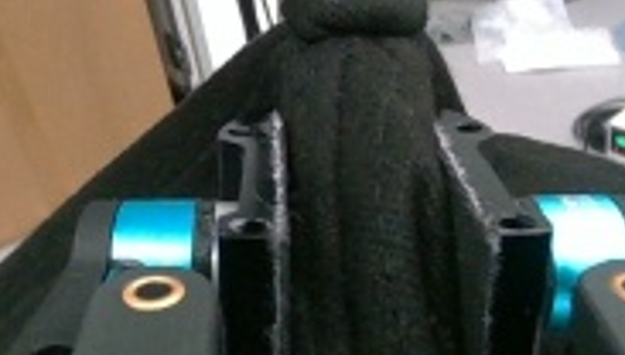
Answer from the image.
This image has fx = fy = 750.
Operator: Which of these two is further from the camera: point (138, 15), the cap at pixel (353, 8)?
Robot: That would be point (138, 15).
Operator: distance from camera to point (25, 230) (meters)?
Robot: It's about 1.698 m away.
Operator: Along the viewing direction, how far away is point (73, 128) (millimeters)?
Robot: 1667 mm.
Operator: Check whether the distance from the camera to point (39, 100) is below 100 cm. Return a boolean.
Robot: false
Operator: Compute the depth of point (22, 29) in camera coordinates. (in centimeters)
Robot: It's 150.8 cm away.
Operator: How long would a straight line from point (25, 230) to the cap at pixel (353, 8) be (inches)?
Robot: The distance is about 67.3 in.
